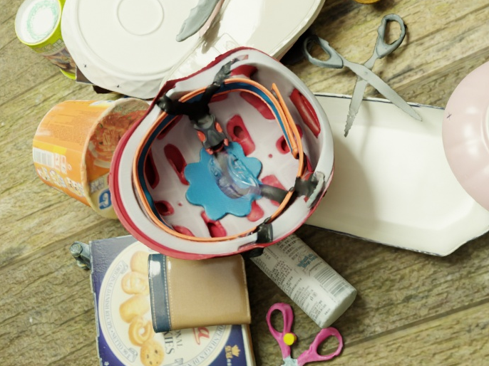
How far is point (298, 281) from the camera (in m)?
0.72
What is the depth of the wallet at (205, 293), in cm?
75.5
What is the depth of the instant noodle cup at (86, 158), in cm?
83.2
